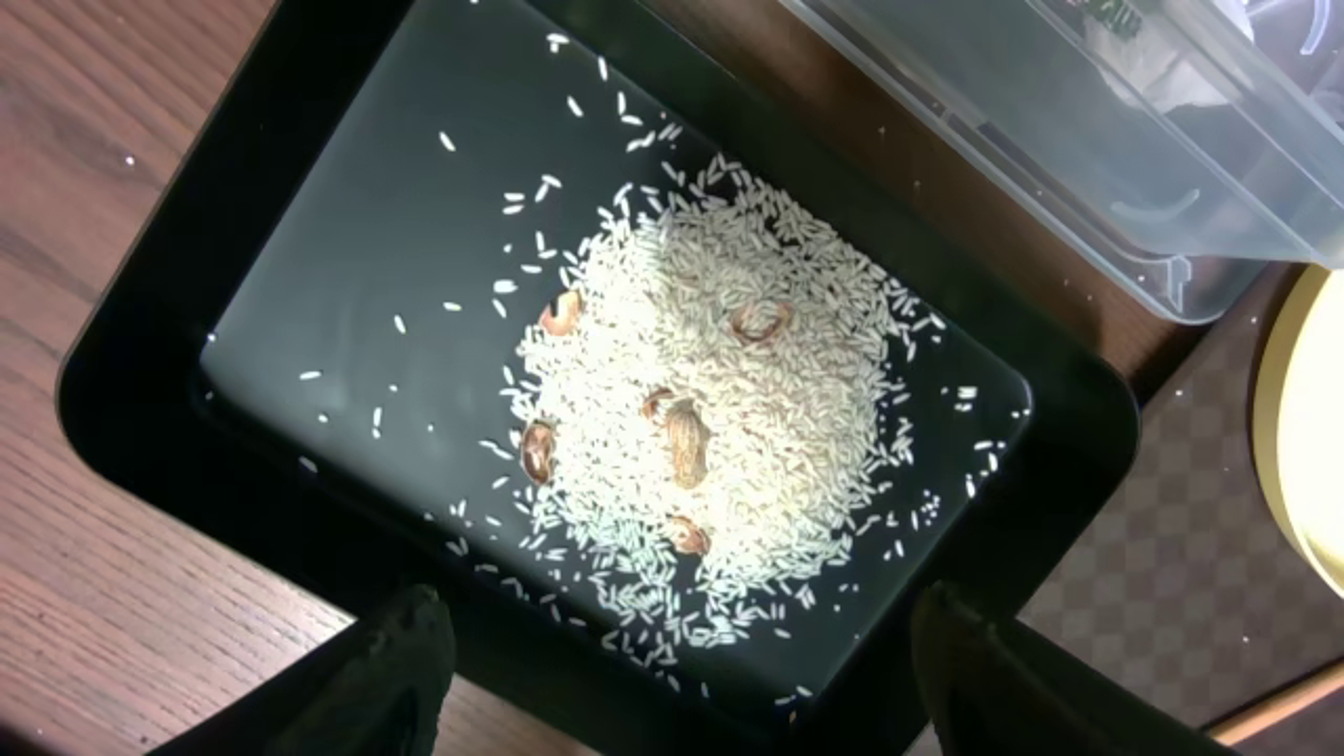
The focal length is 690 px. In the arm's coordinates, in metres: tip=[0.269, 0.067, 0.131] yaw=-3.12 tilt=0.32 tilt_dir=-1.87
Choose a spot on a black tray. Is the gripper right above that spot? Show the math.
Black tray: at (194, 471)
Spot straight below the gripper: (632, 416)
Error right in the picture ~ -0.132 m
Error up in the picture ~ -0.011 m
Picture right, in the arm's axes = (cos(yaw), sin(yaw)) = (cos(-3.12), sin(-3.12)) = (-1.000, -0.022)
Picture up, in the arm's axes = (-sin(yaw), cos(yaw)) = (0.022, -1.000)
Move = error right * picture right + error up * picture up = -0.132 * (-1.000, -0.022) + (-0.011) * (0.022, -1.000) = (0.132, 0.014) m
Goal = tip + move = (0.269, 0.067) + (0.132, 0.014) = (0.401, 0.081) m
Distance to move = sqrt(0.132**2 + 0.014**2) = 0.133 m
Lined up (within 0.02 m)? 0.133 >= 0.02, so no
